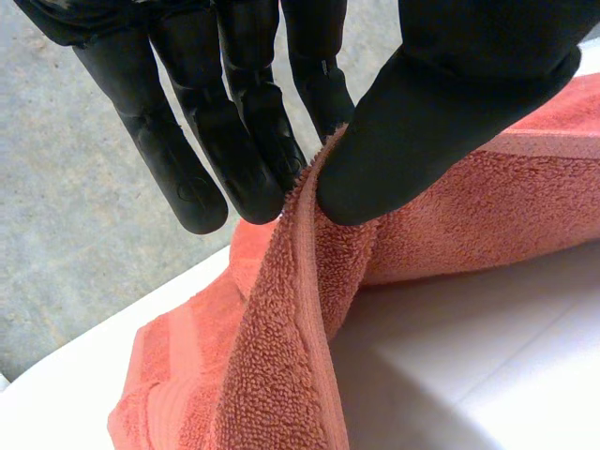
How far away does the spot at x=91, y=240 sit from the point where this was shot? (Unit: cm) From the viewpoint of this photo, the spot at x=91, y=240 is 59.6 cm away.
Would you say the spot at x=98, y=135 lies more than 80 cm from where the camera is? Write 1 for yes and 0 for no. 0
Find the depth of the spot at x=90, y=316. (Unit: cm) The spot at x=90, y=316 sits 61.0 cm from the camera.
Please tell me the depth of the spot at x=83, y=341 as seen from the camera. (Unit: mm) Measured from the camera, the spot at x=83, y=341 is 565 mm away.
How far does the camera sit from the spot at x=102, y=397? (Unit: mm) From the lens, the spot at x=102, y=397 is about 343 mm away.
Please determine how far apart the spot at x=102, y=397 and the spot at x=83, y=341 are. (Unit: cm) The distance from the spot at x=102, y=397 to the spot at x=83, y=341 is 26.8 cm.
